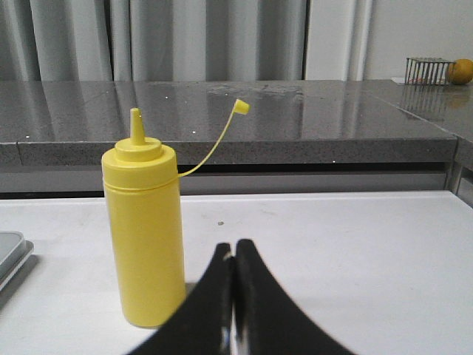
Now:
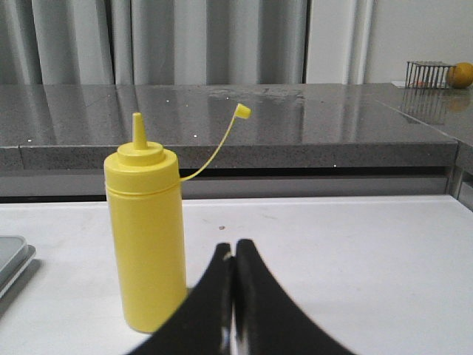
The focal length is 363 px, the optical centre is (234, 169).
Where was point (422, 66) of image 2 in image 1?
[421, 62]
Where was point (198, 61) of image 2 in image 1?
[197, 58]
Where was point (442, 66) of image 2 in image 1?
[441, 63]
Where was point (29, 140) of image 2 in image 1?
[27, 137]
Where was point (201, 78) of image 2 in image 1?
[200, 75]
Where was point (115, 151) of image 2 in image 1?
[113, 146]
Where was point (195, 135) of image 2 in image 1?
[194, 131]
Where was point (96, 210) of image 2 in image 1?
[94, 206]
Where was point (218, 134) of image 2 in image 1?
[217, 130]
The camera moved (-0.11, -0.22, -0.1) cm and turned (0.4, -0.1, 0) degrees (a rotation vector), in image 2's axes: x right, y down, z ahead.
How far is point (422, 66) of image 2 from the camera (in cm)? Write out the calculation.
Same point in image 1: (421, 62)
Lens distortion: small
With the camera's turn undone = (421, 62) rotated by (-0.4, 0.1, 0) degrees = (421, 65)
Parallax in x = 421 − 422 = -1 px, too small to triangulate
Estimated depth ≈ 107.3 cm
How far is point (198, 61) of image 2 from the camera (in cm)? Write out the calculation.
Same point in image 1: (197, 58)
Lens distortion: small
With the camera's turn undone = (197, 58) rotated by (-0.4, 0.1, 0) degrees = (198, 61)
Parallax in x = 198 − 198 = 0 px, too small to triangulate
Estimated depth ≈ 114.7 cm
